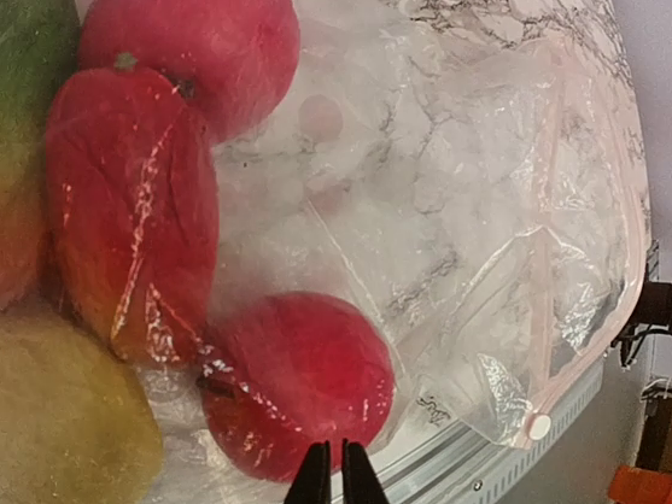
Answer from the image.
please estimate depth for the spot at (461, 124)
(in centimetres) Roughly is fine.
26 cm

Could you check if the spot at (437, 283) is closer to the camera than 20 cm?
No

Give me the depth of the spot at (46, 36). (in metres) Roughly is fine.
0.09 m

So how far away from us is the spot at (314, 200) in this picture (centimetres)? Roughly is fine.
20 cm

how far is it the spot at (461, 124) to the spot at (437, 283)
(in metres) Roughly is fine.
0.11 m

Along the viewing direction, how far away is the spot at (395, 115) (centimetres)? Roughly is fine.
23 cm

